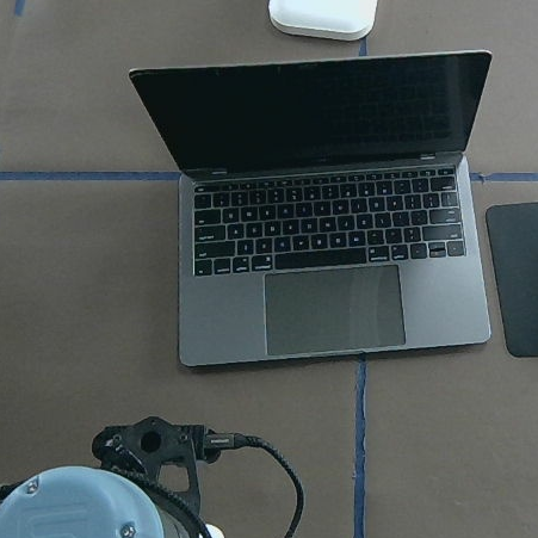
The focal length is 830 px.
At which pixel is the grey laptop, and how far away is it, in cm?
(357, 179), 88.8 cm
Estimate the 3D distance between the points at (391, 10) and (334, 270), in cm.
33.5
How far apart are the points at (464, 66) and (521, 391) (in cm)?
35.0
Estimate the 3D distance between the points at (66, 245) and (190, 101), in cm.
20.0
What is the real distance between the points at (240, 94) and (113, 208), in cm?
18.1
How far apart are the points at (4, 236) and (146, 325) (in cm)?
18.4
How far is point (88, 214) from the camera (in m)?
0.88
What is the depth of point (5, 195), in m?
0.89
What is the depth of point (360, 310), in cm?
83.1
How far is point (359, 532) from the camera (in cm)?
76.7
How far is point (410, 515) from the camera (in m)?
0.77
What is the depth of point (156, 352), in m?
0.82
